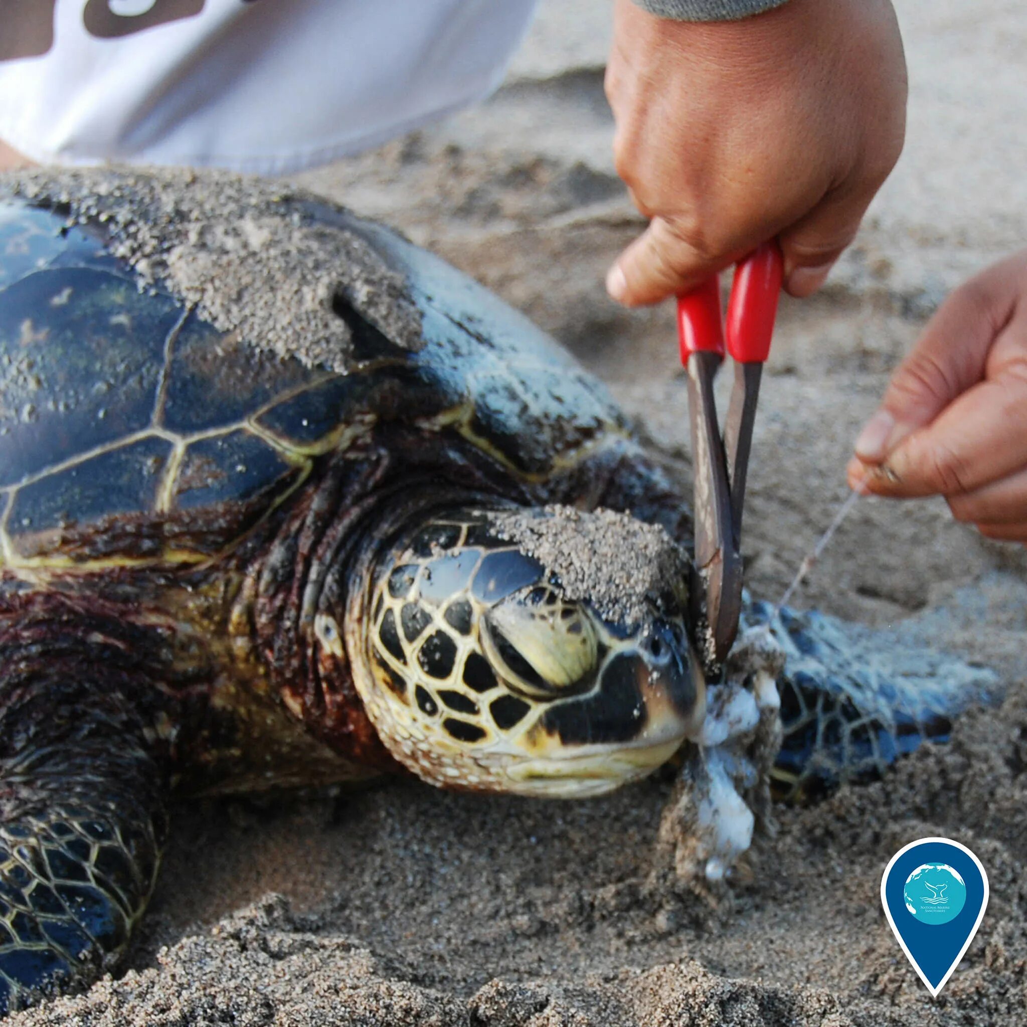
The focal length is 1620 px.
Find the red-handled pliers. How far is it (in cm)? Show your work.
Position in the image: (736, 431)
Edges: (709, 668), (745, 258)
Apparent size = sqrt((745 - 709)^2 + (668 - 258)^2) = 412 px
Physical size ≈ 16.0 cm
Depth = focal length * physical size / apparent size = 1620 * 16.0 / 412 = 62.9 cm
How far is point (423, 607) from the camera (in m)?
0.620
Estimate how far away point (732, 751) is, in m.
0.649
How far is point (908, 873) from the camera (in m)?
0.569
